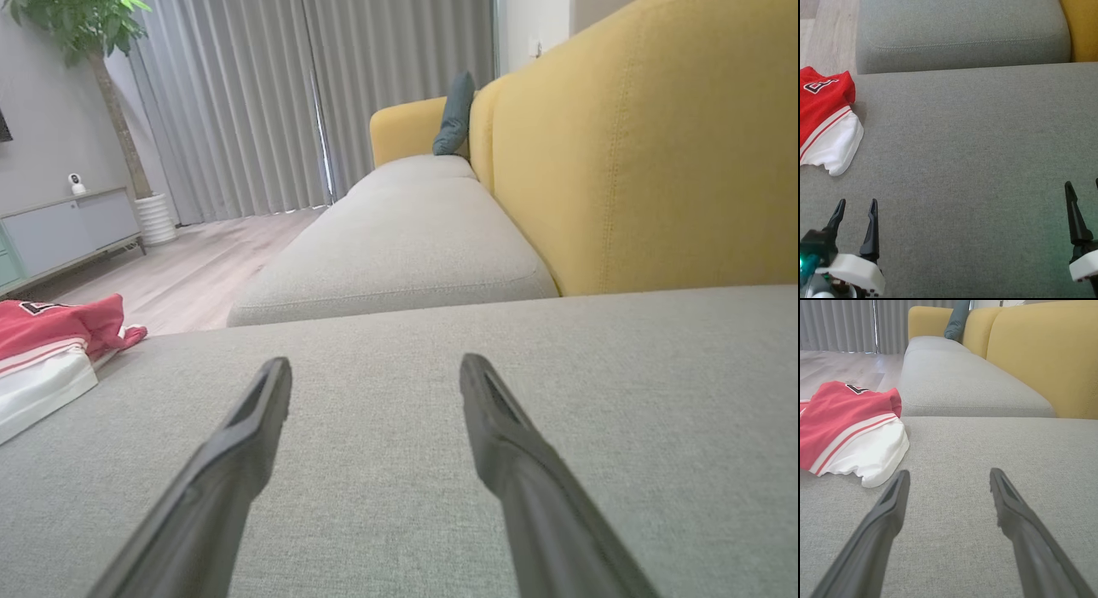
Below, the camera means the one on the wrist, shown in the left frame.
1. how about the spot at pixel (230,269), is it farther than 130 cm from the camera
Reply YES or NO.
YES
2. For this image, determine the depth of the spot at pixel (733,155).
roughly 50.5 cm
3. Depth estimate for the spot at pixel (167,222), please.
roughly 332.5 cm
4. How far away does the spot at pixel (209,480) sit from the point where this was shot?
roughly 6.8 cm
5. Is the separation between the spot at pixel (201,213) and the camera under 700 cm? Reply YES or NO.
YES
